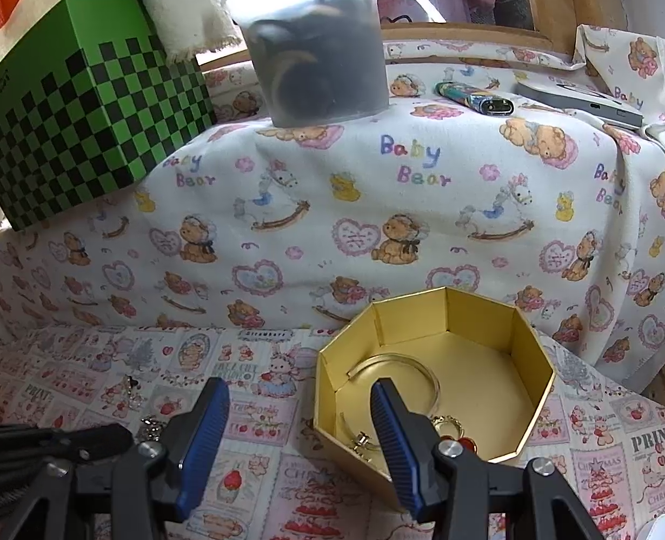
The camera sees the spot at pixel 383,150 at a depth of 6 inches.
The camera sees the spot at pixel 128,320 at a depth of 11 inches.
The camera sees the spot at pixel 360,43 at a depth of 6 inches.
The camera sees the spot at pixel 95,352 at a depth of 10 inches.
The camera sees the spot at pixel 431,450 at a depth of 3 inches.
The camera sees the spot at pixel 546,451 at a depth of 5 inches.
